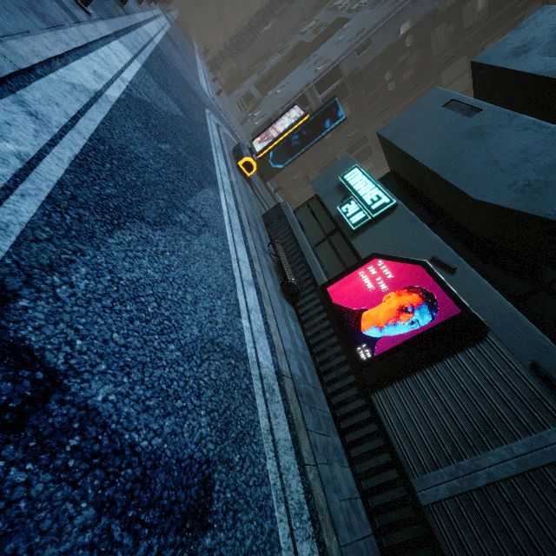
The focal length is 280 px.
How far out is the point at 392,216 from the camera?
21.9 ft

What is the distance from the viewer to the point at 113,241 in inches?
115

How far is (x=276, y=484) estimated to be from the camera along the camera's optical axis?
2.94 m

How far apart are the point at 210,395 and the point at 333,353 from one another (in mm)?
3392

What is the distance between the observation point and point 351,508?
12.6 feet

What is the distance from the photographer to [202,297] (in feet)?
12.4

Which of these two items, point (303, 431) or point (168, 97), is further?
point (168, 97)

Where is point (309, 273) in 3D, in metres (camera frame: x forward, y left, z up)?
(7.18, -0.82, 0.12)

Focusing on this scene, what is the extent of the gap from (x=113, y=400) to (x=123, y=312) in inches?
31.4

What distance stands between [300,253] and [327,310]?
2.11 m

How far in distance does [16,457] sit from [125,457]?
0.61m

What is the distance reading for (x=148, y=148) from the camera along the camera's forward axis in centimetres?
505

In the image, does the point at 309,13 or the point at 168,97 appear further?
the point at 309,13

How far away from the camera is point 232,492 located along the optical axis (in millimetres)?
2422

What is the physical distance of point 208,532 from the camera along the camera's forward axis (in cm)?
205

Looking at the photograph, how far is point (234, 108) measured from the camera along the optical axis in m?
28.1

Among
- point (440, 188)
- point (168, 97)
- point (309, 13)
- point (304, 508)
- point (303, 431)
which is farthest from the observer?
point (309, 13)

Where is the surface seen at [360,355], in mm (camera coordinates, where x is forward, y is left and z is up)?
(5398, -1611, -1510)

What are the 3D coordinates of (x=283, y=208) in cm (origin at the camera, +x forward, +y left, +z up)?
(943, -19, 237)

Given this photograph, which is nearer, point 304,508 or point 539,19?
point 304,508

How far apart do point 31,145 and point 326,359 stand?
5414mm

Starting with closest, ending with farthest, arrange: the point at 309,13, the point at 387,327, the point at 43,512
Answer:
the point at 43,512
the point at 387,327
the point at 309,13

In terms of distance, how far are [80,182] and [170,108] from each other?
6242 millimetres
